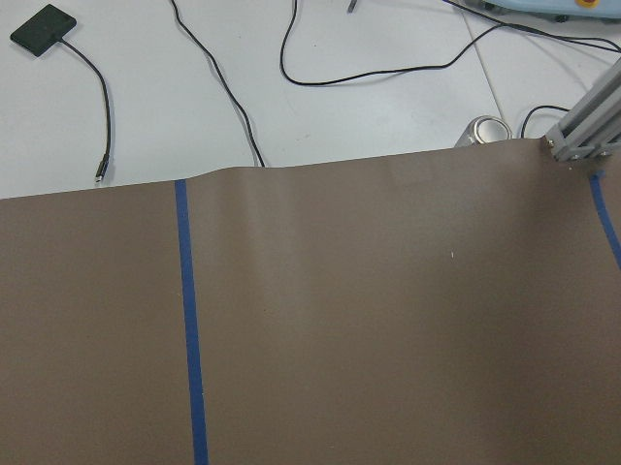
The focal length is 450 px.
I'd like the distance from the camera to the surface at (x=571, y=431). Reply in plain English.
That's 0.366 m.

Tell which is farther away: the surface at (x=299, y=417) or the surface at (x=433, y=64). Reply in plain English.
Farther: the surface at (x=433, y=64)

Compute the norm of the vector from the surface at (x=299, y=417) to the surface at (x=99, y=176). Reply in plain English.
Around 0.364 m.

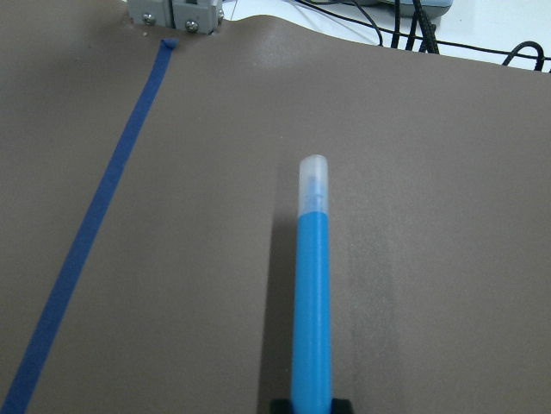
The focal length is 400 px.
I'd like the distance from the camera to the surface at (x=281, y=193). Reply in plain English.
That's 0.241 m.

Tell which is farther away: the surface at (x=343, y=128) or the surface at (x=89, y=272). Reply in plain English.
Farther: the surface at (x=343, y=128)

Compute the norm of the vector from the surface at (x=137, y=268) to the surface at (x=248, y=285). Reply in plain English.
Around 0.058 m.

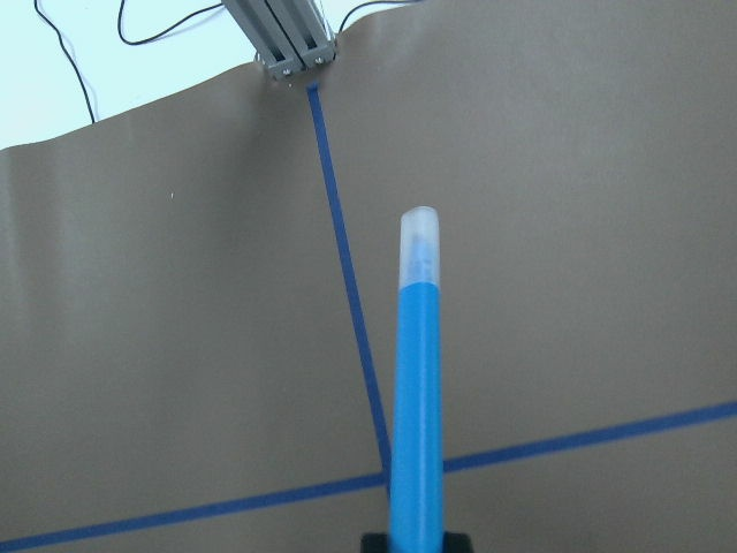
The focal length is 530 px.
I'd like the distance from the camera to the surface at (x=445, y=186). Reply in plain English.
That's 0.464 m.

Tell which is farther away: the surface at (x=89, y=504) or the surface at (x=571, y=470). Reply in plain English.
Farther: the surface at (x=89, y=504)

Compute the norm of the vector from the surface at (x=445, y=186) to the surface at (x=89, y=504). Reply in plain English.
Around 0.433 m.

